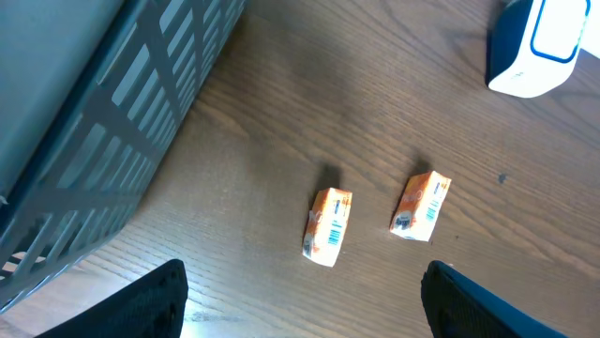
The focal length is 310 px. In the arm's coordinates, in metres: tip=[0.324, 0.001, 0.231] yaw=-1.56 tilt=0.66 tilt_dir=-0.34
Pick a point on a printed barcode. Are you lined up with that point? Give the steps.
Printed barcode: at (334, 235)
Going straight down, the gripper lands at: (241, 235)
Error right in the picture: about 0.085 m
Error up in the picture: about 0.002 m
Picture right, in the arm's axes = (cos(yaw), sin(yaw)) = (cos(-1.56), sin(-1.56)) = (0.011, -1.000)
Picture up, in the arm's axes = (-sin(yaw), cos(yaw)) = (1.000, 0.011)
Move = error right * picture right + error up * picture up = 0.085 * (0.011, -1.000) + 0.002 * (1.000, 0.011) = (0.003, -0.085) m
Target = tip + move = (0.324, 0.001) + (0.003, -0.085) = (0.327, -0.084) m
Distance to move = sqrt(0.003^2 + (-0.085)^2) = 0.085 m
Lined up (within 0.02 m)? 0.085 >= 0.02, so no
